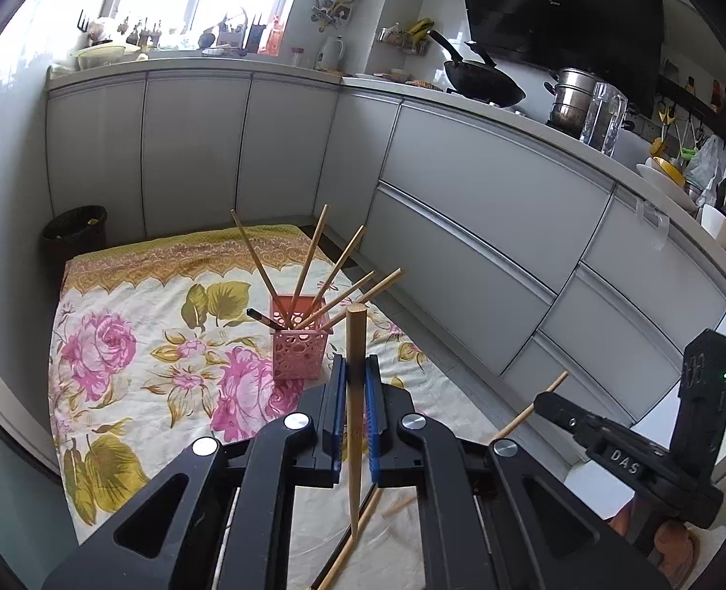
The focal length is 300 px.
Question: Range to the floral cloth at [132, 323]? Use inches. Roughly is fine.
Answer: 15 inches

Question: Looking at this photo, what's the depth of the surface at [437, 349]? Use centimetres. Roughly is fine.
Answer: 100 centimetres

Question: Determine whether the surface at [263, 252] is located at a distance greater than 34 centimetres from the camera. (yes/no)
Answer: yes

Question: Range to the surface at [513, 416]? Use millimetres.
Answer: 814 millimetres

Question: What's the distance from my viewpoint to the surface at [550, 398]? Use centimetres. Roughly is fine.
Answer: 18 centimetres

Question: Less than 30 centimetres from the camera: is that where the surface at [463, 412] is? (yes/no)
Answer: no

